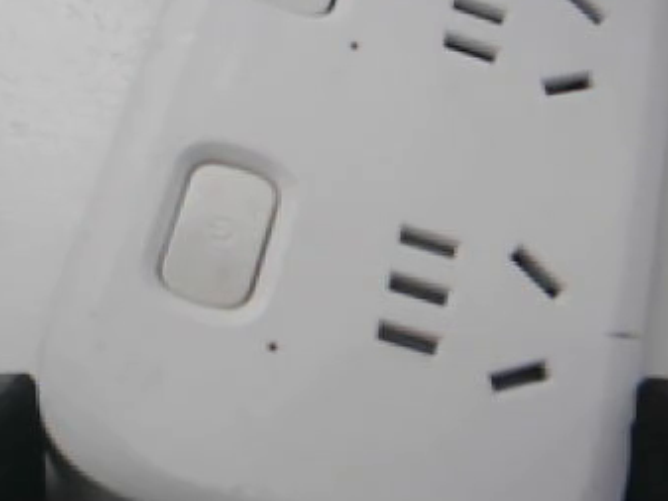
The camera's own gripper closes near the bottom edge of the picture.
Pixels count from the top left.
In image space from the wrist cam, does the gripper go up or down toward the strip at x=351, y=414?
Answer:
I'd say up.
